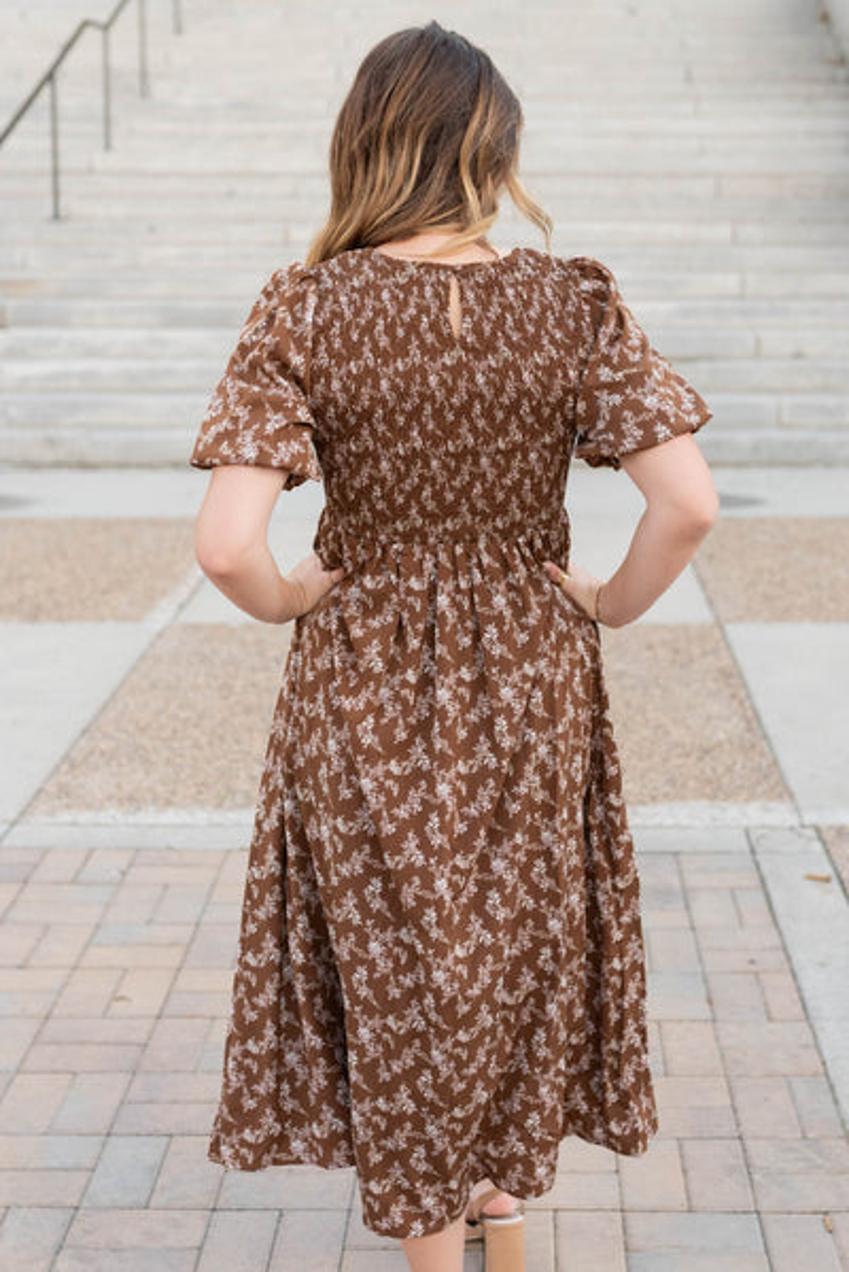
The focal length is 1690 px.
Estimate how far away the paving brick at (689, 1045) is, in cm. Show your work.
Endpoints: (656, 1060), (721, 1060)
Actual span ≈ 12.9 cm
Apparent span = 721 − 656 = 65 px
Depth = focal length × actual span / apparent span = 1690 × 12.9 / 65 = 335.4 cm
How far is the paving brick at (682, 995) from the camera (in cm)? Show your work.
Endpoints: (647, 995), (707, 995)
Actual span ≈ 12.7 cm
Apparent span = 707 − 647 = 60 px
Depth = focal length × actual span / apparent span = 1690 × 12.7 / 60 = 357.7 cm
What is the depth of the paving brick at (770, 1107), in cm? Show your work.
Endpoints: (734, 1107), (794, 1107)
Actual span ≈ 11.3 cm
Apparent span = 794 − 734 = 60 px
Depth = focal length × actual span / apparent span = 1690 × 11.3 / 60 = 318.3 cm
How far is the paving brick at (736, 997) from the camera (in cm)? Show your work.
Endpoints: (709, 997), (763, 997)
Actual span ≈ 11.4 cm
Apparent span = 763 − 709 = 54 px
Depth = focal length × actual span / apparent span = 1690 × 11.4 / 54 = 356.8 cm
